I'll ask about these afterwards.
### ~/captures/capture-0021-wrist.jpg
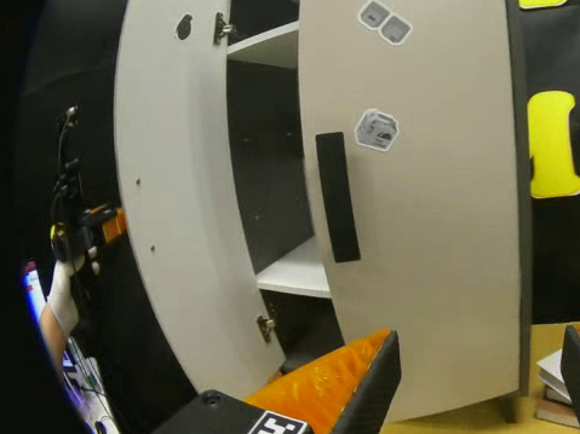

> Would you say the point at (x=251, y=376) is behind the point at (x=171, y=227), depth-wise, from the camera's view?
Yes.
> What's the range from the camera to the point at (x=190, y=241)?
Somewhere near 0.584 m.
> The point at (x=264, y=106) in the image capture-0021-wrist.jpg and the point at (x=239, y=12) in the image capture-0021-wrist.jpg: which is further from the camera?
the point at (x=264, y=106) in the image capture-0021-wrist.jpg
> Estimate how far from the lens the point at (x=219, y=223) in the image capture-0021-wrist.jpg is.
The depth is 0.645 m.
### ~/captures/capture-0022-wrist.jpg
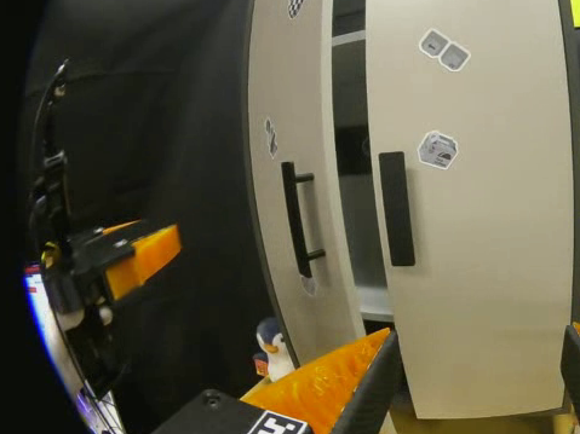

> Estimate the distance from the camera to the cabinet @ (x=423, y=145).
I'd estimate 0.374 m.
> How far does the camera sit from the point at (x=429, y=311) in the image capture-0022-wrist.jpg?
About 0.419 m from the camera.
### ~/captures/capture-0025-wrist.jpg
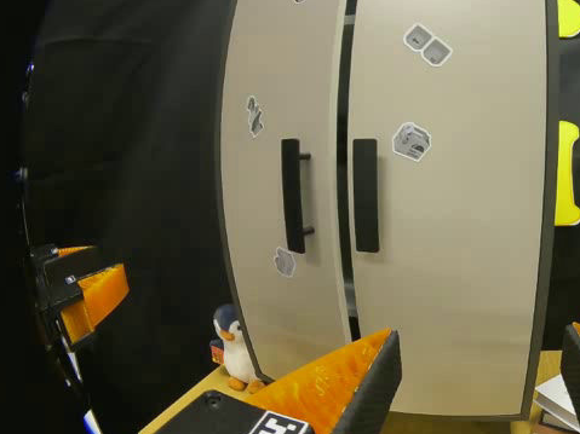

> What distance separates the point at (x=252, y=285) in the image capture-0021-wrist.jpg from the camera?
Around 0.706 m.
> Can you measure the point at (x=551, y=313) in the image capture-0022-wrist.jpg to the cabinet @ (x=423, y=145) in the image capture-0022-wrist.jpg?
Looks like 0.290 m.
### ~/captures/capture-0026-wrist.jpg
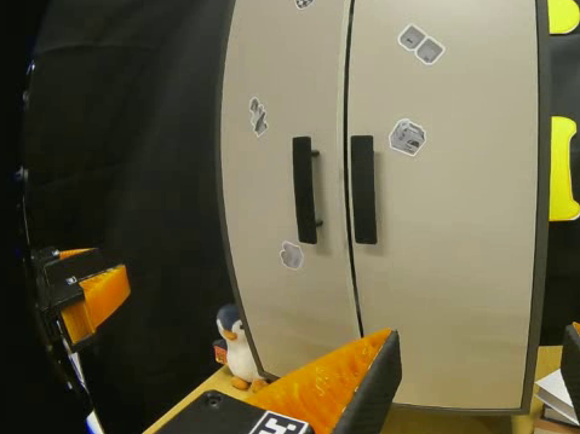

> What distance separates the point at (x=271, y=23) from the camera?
Approximately 0.502 m.
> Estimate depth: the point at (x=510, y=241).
Close to 0.368 m.
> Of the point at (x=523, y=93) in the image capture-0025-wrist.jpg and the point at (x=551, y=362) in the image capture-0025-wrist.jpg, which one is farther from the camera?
That would be the point at (x=551, y=362) in the image capture-0025-wrist.jpg.
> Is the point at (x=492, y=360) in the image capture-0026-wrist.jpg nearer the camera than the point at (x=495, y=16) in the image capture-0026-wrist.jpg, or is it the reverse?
Pretty sure it's the point at (x=495, y=16) in the image capture-0026-wrist.jpg.
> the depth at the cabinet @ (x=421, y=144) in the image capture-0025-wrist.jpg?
The depth is 0.380 m.
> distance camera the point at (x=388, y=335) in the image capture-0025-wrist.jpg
I'd estimate 0.146 m.
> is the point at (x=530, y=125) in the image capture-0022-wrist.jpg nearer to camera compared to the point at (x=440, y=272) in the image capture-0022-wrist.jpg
Yes.
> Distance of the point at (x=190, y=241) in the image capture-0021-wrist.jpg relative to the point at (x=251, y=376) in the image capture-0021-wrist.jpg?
Estimated: 0.318 m.
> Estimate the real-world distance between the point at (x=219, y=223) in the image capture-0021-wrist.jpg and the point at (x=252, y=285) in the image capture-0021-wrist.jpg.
It's about 0.156 m.
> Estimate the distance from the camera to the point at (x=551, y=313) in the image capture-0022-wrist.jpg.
I'd estimate 0.356 m.
